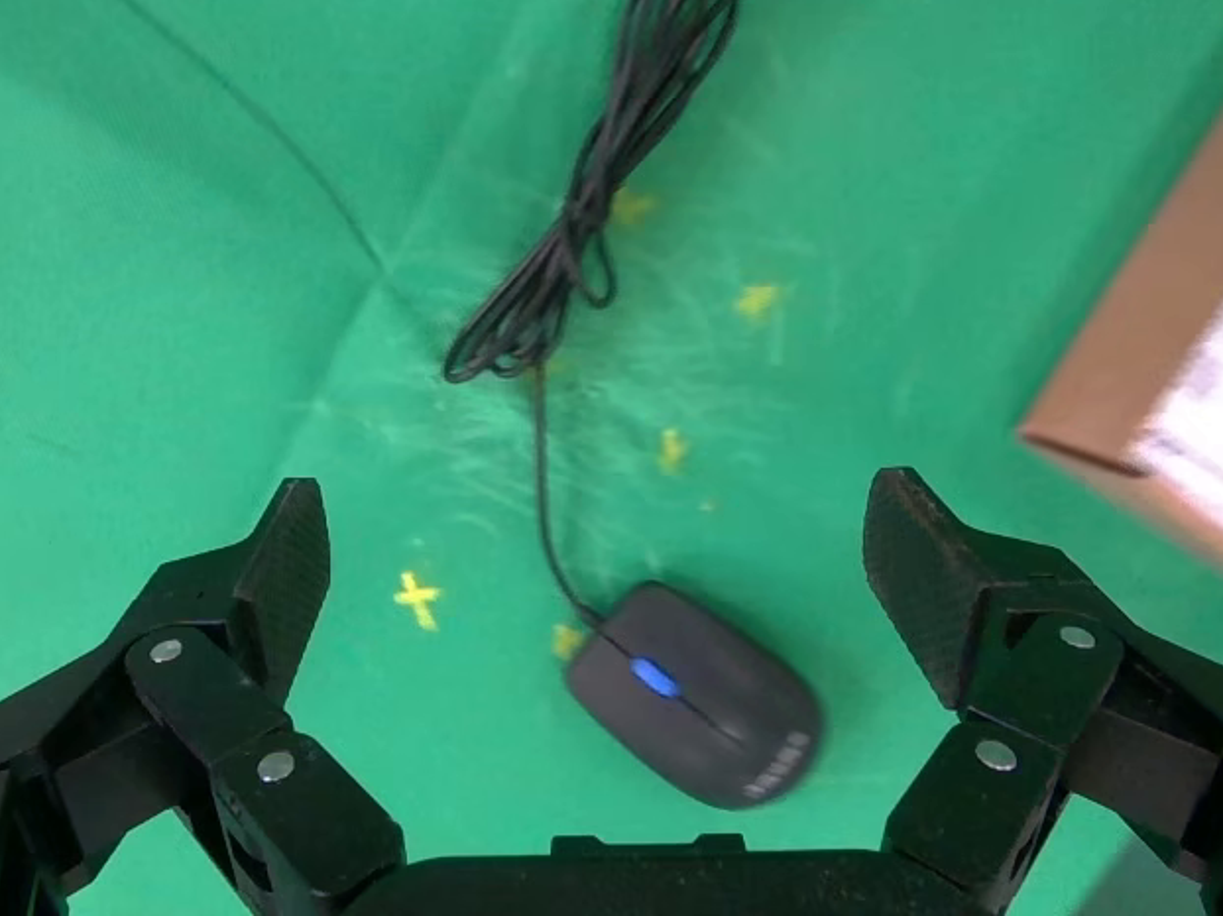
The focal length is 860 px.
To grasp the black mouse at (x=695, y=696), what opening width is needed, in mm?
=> 61 mm
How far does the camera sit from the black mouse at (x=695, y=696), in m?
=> 0.314 m
